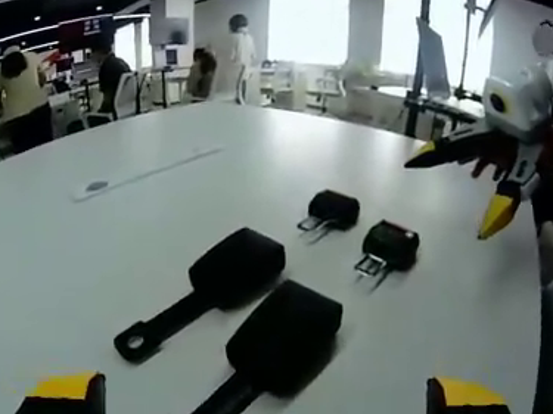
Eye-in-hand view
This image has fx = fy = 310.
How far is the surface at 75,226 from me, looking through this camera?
34.0 centimetres.
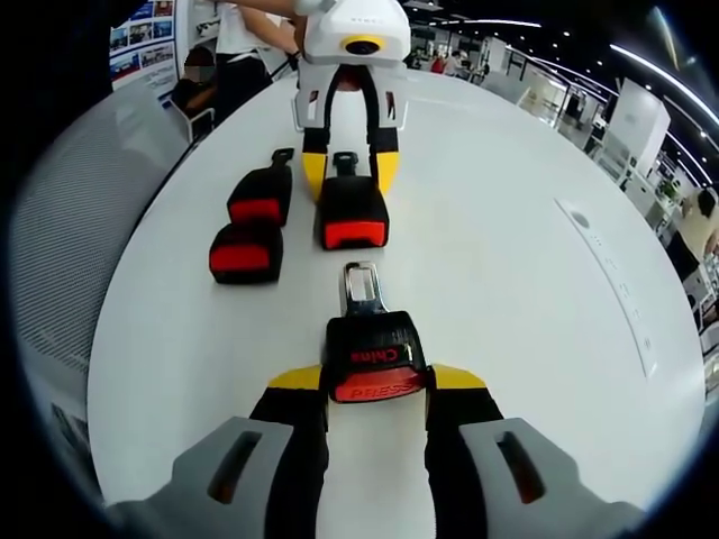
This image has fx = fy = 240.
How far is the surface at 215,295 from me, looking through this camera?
15.1 centimetres.
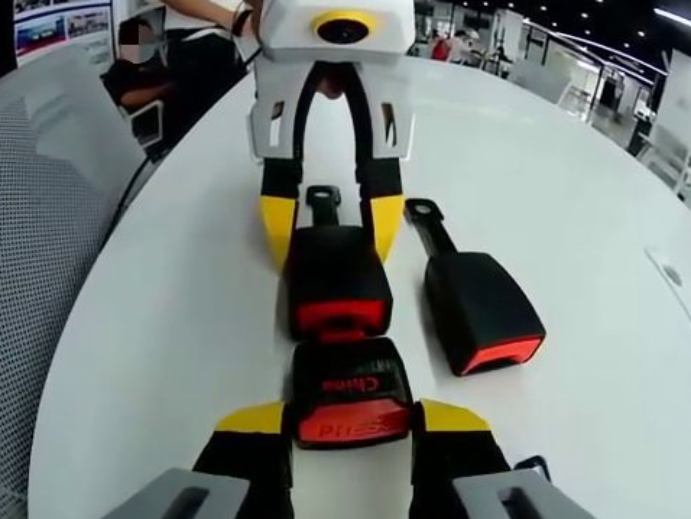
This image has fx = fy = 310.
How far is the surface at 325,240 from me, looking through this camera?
17.8 centimetres.
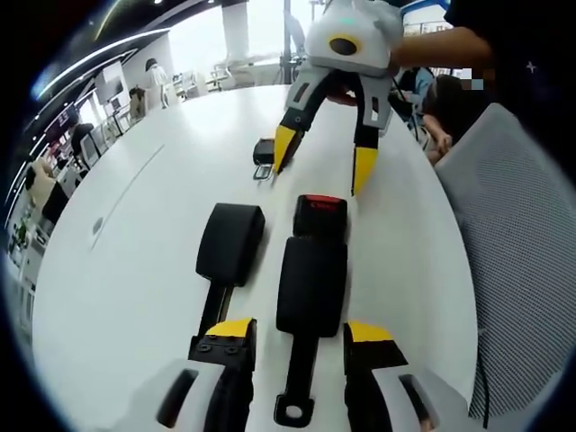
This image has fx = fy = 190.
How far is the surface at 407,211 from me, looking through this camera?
20.8 centimetres.
